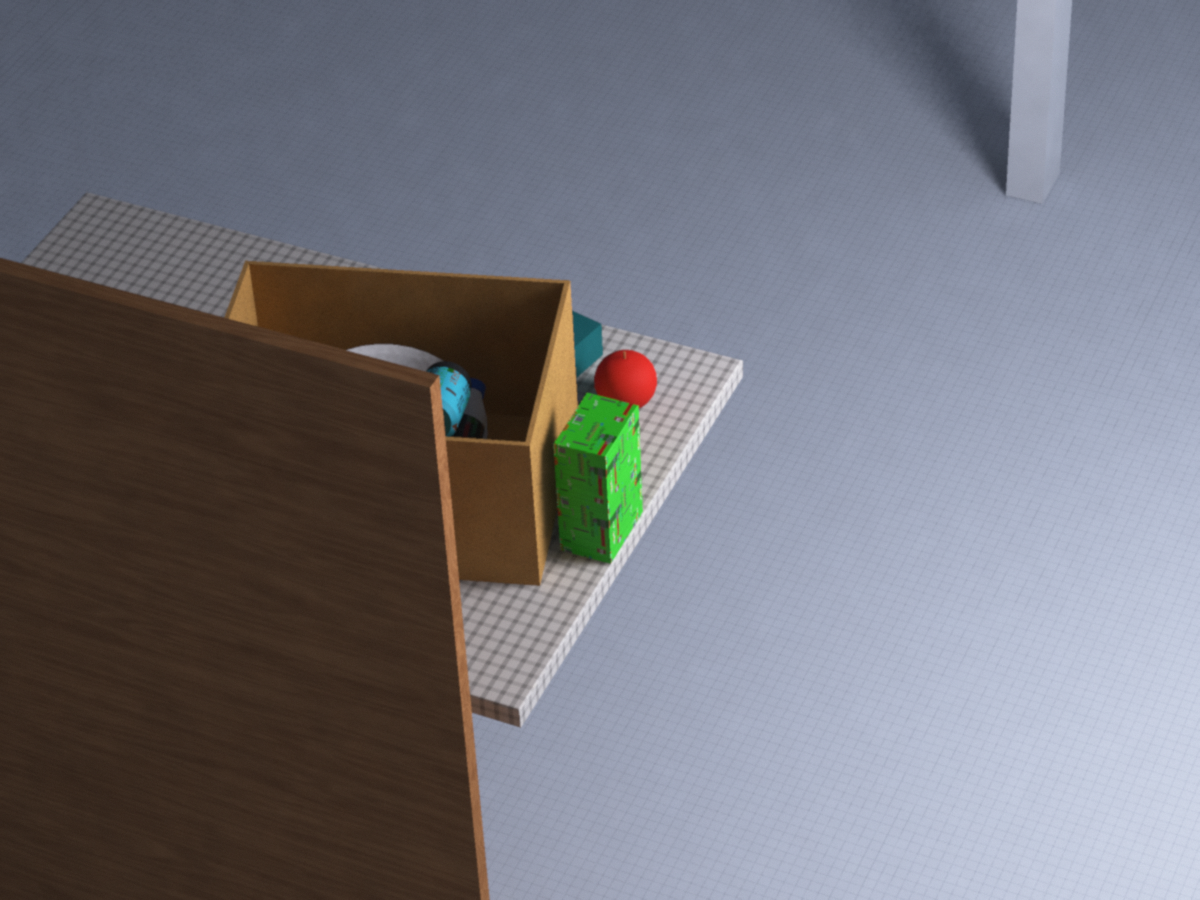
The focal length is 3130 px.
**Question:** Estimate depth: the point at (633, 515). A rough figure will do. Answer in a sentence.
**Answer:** The distance between the lens and the point at (633, 515) is 3.7 meters.

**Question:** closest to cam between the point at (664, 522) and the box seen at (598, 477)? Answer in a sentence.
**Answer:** Of the point at (664, 522) and the box seen at (598, 477), the camera is closer to the box seen at (598, 477).

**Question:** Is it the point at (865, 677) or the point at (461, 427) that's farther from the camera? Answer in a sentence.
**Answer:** Of the point at (865, 677) and the point at (461, 427), the one with the larger depth is the point at (865, 677).

